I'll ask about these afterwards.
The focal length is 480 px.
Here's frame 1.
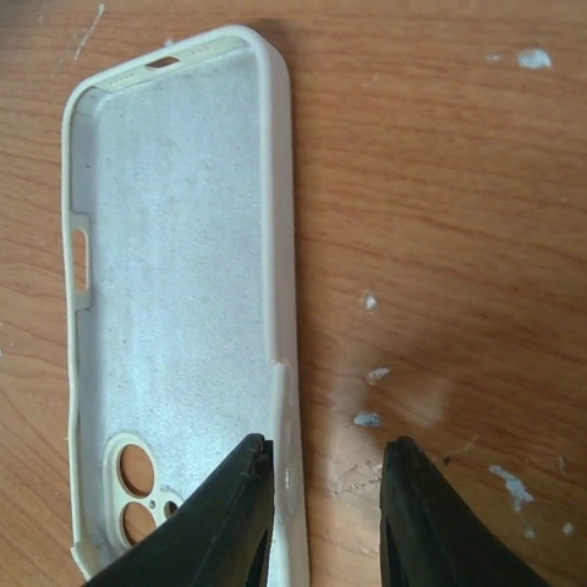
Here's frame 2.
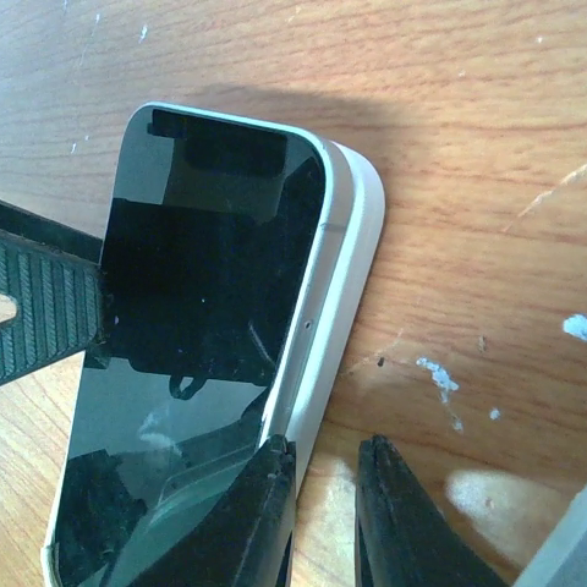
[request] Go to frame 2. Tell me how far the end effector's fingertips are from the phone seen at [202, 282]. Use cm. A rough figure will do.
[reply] 4
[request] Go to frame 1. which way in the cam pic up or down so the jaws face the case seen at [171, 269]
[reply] up
